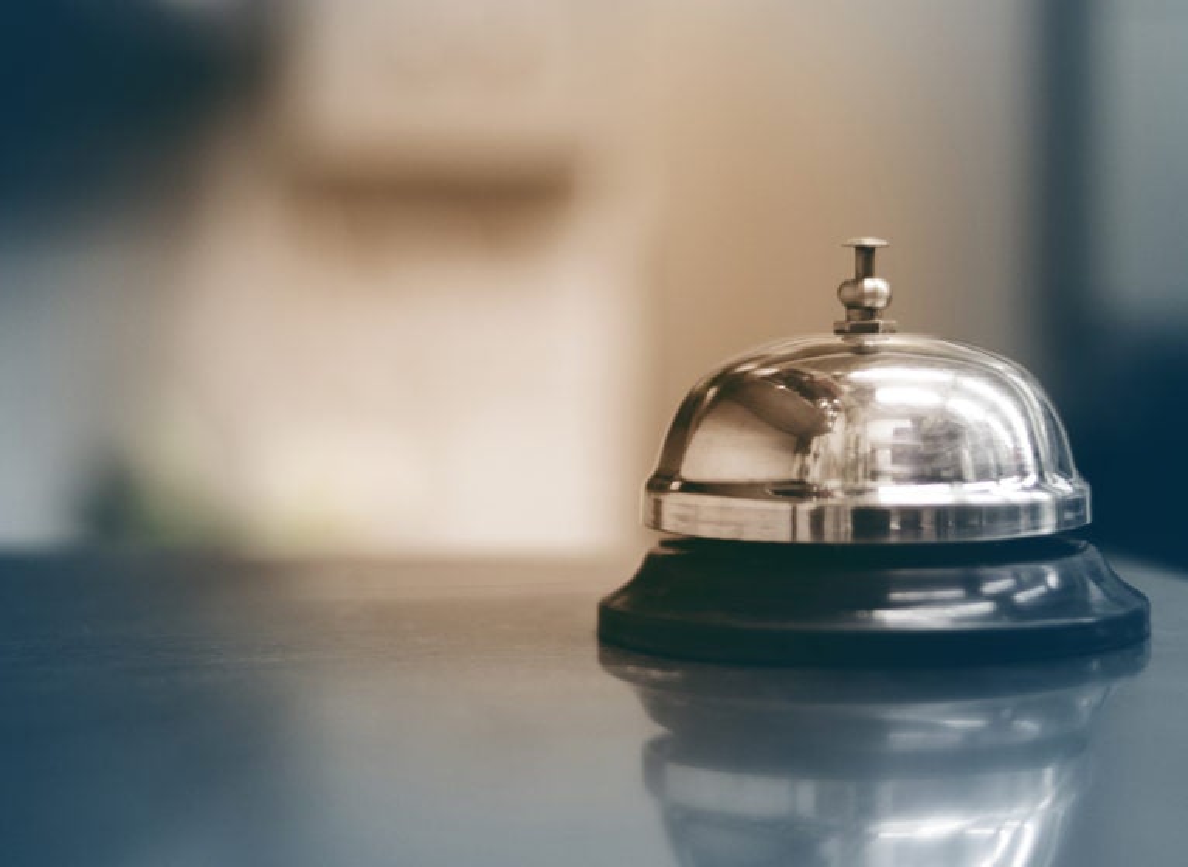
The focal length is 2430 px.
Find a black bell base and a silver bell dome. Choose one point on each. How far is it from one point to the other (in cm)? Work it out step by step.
Black bell base: pixel (873, 602), depth ≈ 36.7 cm
Silver bell dome: pixel (867, 441), depth ≈ 37.2 cm
Difference in the image plane ≈ 2.4 cm
Depth difference = 37.2 - 36.7 = 0.5 cm
Distance = √(difference in the image plane² + depth difference²) = √(2.4² + 0.5²) = 2.5 cm
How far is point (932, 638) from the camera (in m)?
0.364
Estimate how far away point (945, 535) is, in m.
0.368
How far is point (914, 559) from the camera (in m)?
0.373
